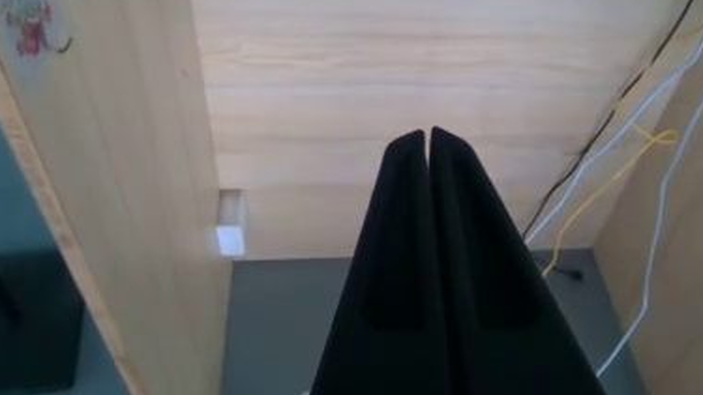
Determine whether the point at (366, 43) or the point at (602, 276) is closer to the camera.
point at (366, 43)
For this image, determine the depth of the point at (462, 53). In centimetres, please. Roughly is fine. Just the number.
88
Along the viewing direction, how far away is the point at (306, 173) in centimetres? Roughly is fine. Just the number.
104
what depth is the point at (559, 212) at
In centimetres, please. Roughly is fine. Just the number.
116
